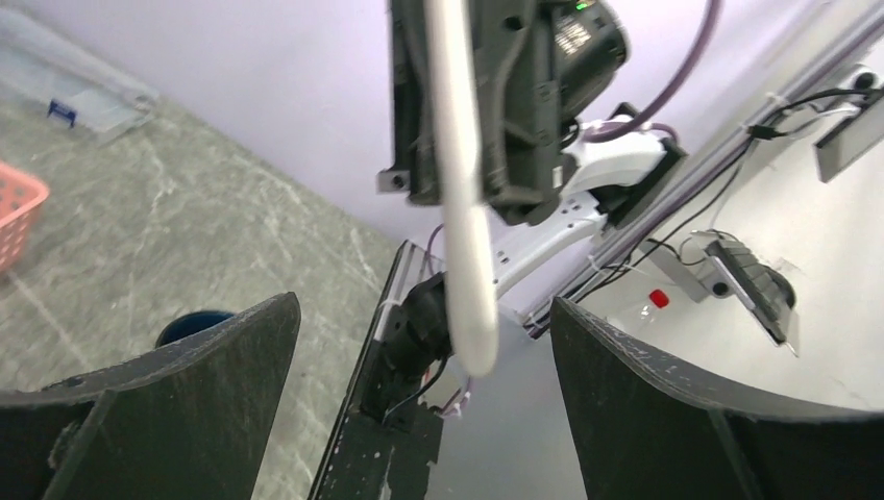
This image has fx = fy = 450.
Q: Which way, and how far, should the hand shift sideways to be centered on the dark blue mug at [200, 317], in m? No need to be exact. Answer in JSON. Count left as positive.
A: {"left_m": 0.18}
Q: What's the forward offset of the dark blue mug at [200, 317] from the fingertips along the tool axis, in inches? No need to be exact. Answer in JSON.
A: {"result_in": 4}
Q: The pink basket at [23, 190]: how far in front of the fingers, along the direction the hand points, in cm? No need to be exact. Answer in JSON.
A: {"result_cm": 19}
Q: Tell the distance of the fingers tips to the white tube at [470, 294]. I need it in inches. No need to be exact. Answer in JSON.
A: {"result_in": 1}
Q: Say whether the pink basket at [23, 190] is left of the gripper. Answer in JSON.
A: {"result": true}
